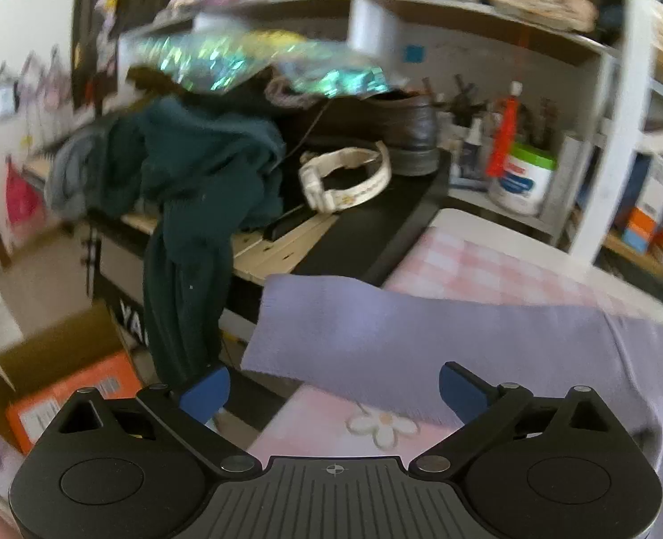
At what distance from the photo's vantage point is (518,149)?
0.408 m

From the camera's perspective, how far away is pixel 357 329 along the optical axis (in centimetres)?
21.1

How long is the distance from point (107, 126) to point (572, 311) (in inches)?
21.66

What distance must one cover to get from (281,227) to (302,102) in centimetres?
17.9

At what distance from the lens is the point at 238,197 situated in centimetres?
22.8

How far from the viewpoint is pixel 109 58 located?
1.075 metres

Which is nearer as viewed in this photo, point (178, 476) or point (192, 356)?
point (178, 476)

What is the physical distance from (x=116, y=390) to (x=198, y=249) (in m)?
0.677

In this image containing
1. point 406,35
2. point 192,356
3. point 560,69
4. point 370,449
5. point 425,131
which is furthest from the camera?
point 406,35

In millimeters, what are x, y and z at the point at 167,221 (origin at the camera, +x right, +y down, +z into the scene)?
(-113, -34, 210)

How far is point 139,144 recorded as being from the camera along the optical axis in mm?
290

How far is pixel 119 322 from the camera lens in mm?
770

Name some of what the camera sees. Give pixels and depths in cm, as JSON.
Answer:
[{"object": "printed daisy", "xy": [383, 424], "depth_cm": 16.5}, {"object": "brown leather shoe", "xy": [380, 119], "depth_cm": 32.2}, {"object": "lilac sleeve", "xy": [380, 326], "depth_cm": 22.4}, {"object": "dark green garment", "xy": [193, 191], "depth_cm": 22.2}, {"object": "white watch", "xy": [349, 177], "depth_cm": 31.5}]

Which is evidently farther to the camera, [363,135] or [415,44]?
[415,44]

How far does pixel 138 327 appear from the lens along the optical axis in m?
0.730

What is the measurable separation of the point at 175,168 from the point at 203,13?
58.5cm

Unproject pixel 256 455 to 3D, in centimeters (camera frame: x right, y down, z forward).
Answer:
(-3.8, 9.1, 14.3)

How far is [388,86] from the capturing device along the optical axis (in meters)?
0.313
